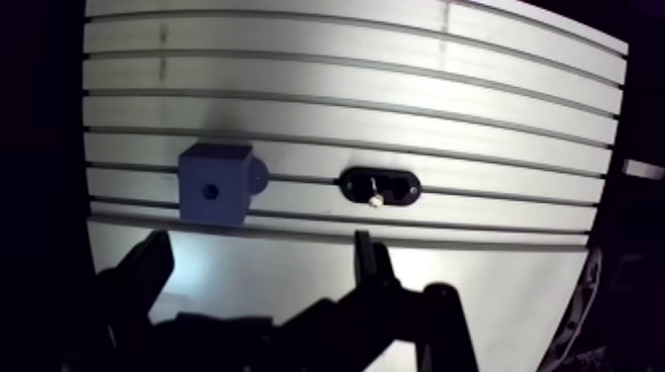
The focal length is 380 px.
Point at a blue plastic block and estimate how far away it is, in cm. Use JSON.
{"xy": [218, 167], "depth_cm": 39.5}
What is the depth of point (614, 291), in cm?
176.6
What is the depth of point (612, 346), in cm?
181.9
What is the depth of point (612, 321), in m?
1.831
